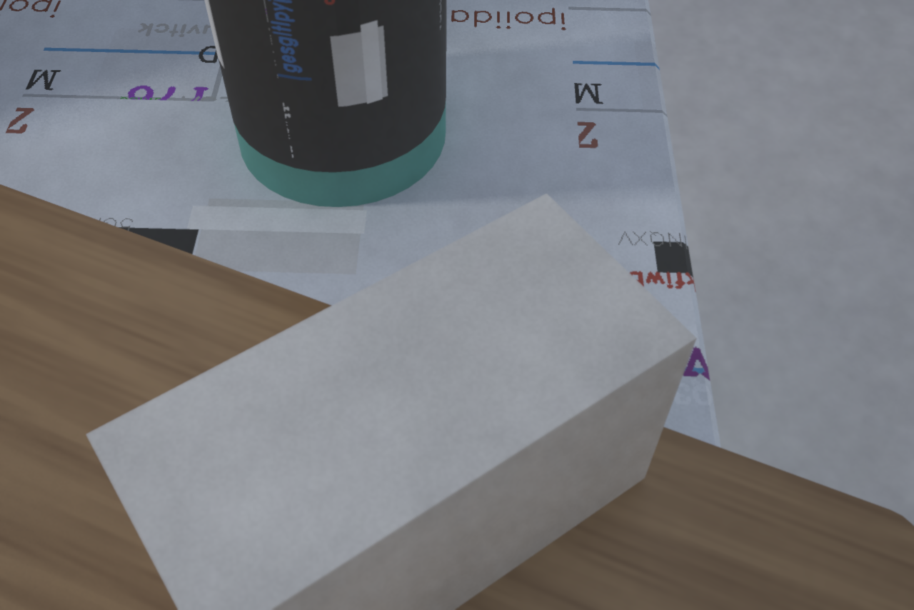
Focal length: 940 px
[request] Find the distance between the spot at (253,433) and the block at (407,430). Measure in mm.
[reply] 28 mm
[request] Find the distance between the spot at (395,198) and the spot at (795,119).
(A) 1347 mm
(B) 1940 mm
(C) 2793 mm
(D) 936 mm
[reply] (A)
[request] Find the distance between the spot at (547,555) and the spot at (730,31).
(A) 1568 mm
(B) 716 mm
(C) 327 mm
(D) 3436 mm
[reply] (A)
